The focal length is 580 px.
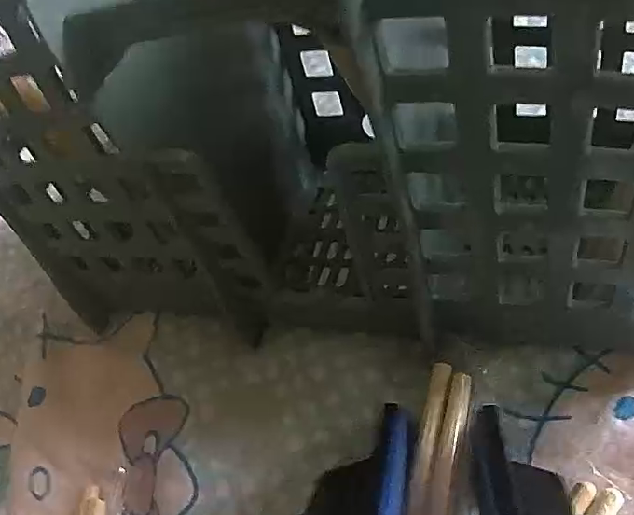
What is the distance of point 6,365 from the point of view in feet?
0.543

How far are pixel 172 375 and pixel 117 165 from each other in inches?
2.40

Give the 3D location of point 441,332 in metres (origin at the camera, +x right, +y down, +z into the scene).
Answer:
(0.028, 0.017, 0.126)

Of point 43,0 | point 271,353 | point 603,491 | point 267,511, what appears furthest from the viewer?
point 271,353

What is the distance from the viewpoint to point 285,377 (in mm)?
134

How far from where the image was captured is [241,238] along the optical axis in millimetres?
118

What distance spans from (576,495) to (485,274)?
4.7 centimetres

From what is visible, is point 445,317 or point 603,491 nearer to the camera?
point 603,491

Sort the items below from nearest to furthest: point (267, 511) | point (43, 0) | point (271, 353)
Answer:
point (43, 0)
point (267, 511)
point (271, 353)

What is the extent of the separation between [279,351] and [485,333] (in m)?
0.050

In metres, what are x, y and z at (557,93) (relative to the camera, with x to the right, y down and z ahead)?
(0.031, -0.022, 0.068)

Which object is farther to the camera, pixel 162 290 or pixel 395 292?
pixel 162 290

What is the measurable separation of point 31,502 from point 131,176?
0.095 m

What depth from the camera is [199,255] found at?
0.400 feet

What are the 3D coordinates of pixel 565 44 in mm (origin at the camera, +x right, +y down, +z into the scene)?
(29, -27, 62)

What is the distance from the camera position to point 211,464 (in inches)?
4.93

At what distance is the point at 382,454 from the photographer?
101mm

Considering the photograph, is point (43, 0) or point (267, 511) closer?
point (43, 0)

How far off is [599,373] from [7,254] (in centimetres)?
20.4

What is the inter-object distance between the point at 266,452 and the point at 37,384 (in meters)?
0.081

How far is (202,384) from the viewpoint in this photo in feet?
0.459

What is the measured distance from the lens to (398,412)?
4.51 inches

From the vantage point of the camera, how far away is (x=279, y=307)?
13.6 centimetres
